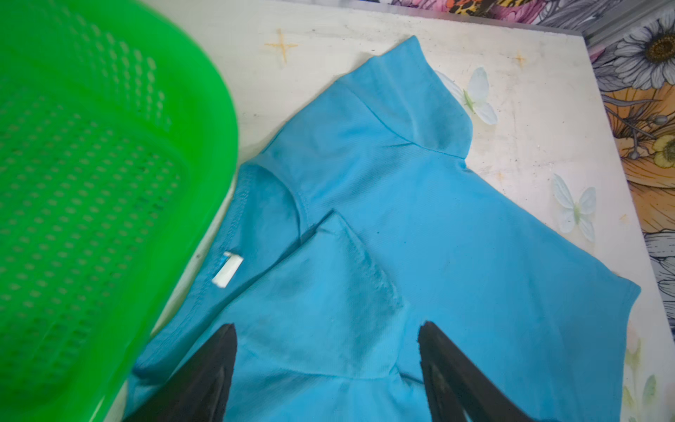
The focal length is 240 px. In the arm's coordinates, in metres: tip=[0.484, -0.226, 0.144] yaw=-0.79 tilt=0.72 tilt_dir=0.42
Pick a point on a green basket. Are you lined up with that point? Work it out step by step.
Green basket: pixel (118, 125)
Spot straight below the gripper: (285, 293)
Gap right in the image ≈ -0.136 m
Gap up in the image ≈ 0.125 m
Image right, in the arm's axes = (cos(yaw), sin(yaw)) = (cos(-0.79), sin(-0.79)) = (0.704, -0.710)
Image up, in the arm's axes = (-sin(yaw), cos(yaw)) = (0.710, 0.704)
Move = gap right * image right + gap up * image up = -0.136 * (0.704, -0.710) + 0.125 * (0.710, 0.704) = (-0.007, 0.185) m
New position = tip + move = (0.484, -0.226) + (-0.007, 0.185) = (0.477, -0.041) m
Length of the move = sqrt((-0.007)^2 + 0.185^2) = 0.185 m
Lined up (within 0.02 m)? 0.185 >= 0.02, so no
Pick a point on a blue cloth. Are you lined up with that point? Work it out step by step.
Blue cloth: pixel (366, 155)
Spot straight below the gripper: (285, 293)
Gap right in the image ≈ 0.084 m
Gap up in the image ≈ 0.130 m
Image right, in the arm's axes = (cos(yaw), sin(yaw)) = (cos(-0.79), sin(-0.79)) = (0.704, -0.710)
Image up, in the arm's axes = (-sin(yaw), cos(yaw)) = (0.710, 0.704)
Move = gap right * image right + gap up * image up = 0.084 * (0.704, -0.710) + 0.130 * (0.710, 0.704) = (0.151, 0.032) m
New position = tip + move = (0.484, -0.226) + (0.151, 0.032) = (0.635, -0.194) m
Length of the move = sqrt(0.151^2 + 0.032^2) = 0.154 m
Lined up (within 0.02 m)? 0.154 >= 0.02, so no
